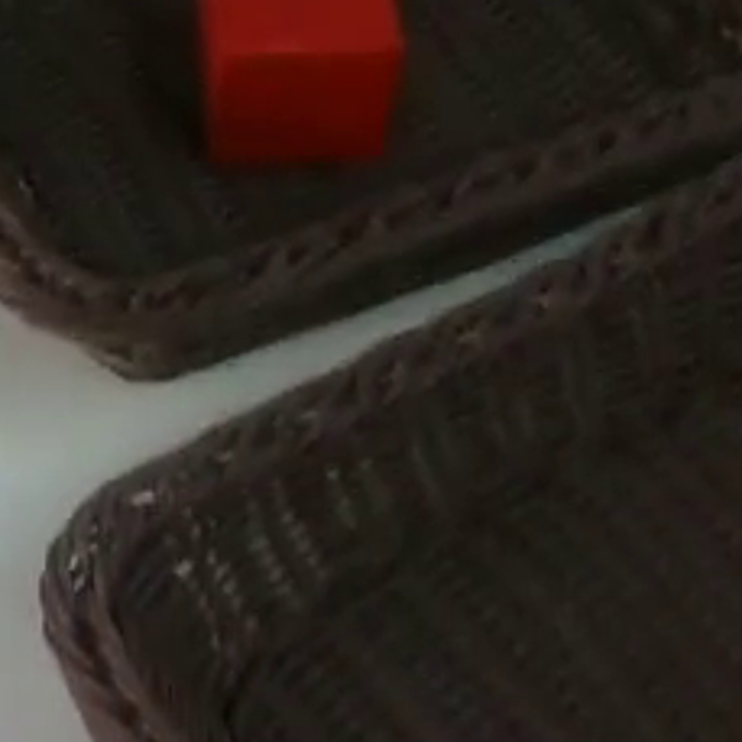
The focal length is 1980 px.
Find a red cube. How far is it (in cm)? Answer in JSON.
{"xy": [299, 11], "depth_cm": 53.7}
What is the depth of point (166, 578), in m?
0.463
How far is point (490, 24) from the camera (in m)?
0.611
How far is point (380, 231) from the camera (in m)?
0.493
